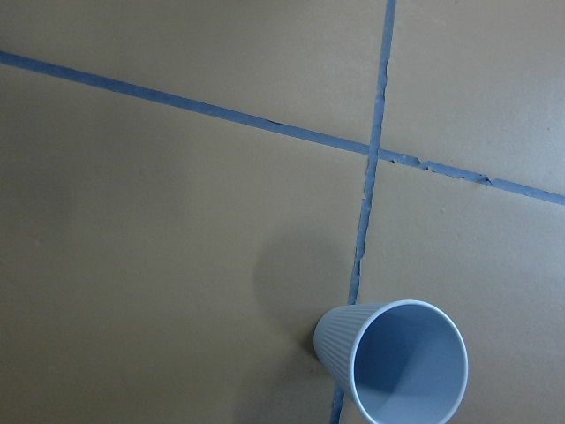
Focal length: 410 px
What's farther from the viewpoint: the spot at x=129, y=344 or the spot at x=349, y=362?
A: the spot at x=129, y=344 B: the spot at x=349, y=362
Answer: A: the spot at x=129, y=344
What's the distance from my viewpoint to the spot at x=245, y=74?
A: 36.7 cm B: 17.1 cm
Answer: A: 36.7 cm
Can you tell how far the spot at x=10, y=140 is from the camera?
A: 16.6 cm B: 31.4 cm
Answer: B: 31.4 cm
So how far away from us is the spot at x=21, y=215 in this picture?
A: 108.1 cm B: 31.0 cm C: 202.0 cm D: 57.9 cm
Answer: B: 31.0 cm
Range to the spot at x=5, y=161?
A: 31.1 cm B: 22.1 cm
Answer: A: 31.1 cm
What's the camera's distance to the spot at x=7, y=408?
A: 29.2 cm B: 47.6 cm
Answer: A: 29.2 cm
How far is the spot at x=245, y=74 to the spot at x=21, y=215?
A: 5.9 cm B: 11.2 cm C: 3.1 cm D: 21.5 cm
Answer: D: 21.5 cm
